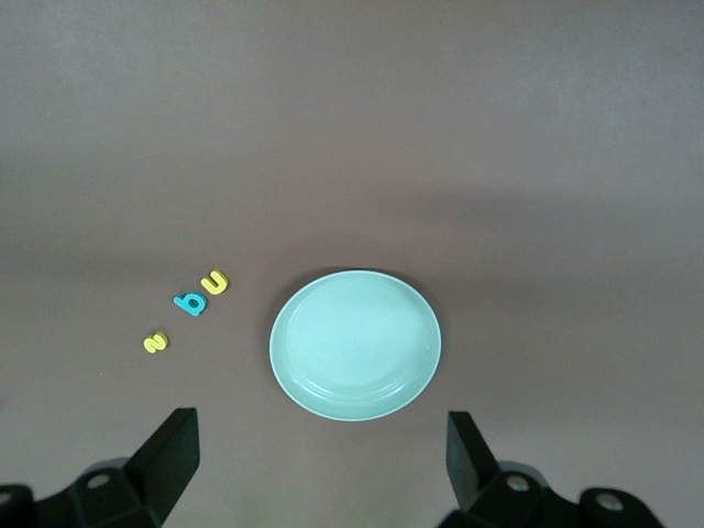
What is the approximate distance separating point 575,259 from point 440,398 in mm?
241

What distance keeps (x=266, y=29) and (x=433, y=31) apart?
0.524 ft

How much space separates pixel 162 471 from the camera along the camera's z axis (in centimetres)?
12.2

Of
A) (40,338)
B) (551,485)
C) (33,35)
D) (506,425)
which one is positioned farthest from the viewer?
(551,485)

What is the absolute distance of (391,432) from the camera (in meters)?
0.569

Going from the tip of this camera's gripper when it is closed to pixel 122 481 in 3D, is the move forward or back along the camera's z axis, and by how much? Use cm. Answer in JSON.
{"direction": "back", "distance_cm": 5.6}

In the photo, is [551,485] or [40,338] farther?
[551,485]

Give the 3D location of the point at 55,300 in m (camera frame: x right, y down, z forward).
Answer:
(-0.339, 0.040, 0.478)

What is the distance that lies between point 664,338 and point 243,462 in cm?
57.5

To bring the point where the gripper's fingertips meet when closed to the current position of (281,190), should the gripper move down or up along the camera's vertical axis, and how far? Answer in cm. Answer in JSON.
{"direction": "up", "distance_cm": 13.9}

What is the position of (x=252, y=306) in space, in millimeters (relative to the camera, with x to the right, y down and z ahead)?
(-119, 47, 494)

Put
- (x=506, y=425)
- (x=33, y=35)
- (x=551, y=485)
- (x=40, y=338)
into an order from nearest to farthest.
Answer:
(x=33, y=35)
(x=40, y=338)
(x=506, y=425)
(x=551, y=485)

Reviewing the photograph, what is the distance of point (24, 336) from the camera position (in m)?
0.491

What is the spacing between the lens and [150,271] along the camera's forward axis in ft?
1.552

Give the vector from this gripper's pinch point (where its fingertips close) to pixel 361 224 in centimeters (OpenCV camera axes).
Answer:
(1.8, -10.4, 30.5)

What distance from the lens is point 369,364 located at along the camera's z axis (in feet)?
1.724

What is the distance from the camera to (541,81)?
1.406ft

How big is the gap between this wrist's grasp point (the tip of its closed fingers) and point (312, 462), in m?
0.466

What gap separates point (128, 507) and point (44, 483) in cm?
63.7

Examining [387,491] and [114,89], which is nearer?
[114,89]

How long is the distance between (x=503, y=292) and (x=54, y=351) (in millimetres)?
537

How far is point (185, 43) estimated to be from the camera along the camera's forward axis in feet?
1.310

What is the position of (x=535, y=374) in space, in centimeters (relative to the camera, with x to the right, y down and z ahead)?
(23.4, 14.1, 54.8)

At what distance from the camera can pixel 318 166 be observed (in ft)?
1.460

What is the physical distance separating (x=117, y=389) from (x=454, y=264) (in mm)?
439

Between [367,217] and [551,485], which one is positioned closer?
[367,217]

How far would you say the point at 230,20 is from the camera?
0.395 metres
